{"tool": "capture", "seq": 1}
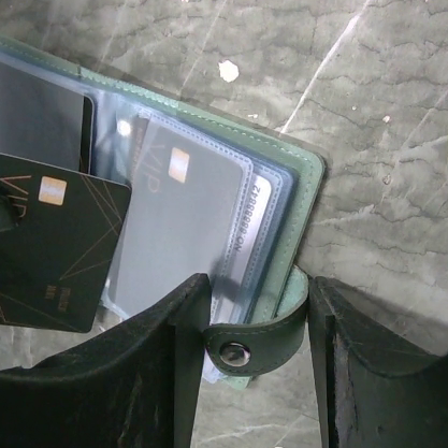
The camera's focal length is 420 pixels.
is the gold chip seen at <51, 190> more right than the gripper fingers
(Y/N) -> N
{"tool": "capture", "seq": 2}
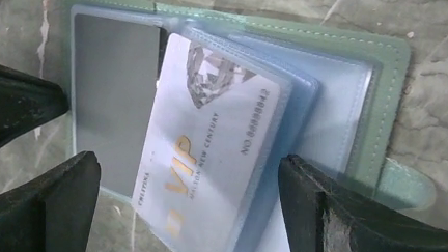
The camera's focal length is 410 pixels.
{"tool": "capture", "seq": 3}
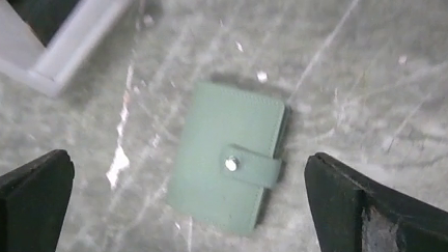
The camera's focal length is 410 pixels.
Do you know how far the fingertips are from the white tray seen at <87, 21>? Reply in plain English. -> I'd put it at 21.8cm.
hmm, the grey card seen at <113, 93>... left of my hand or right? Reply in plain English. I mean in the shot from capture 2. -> Going by the photo, left.
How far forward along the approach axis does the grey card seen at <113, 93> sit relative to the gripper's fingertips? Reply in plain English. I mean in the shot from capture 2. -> Approx. 5.5cm.
